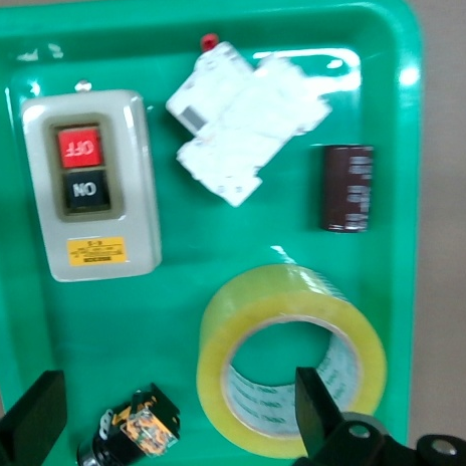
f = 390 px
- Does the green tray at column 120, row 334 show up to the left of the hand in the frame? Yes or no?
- Yes.
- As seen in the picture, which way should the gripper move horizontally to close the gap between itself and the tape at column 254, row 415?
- Right.
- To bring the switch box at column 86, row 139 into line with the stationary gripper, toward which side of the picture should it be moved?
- Right.
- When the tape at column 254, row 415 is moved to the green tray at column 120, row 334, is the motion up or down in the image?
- Up.
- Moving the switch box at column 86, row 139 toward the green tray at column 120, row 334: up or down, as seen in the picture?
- Down.
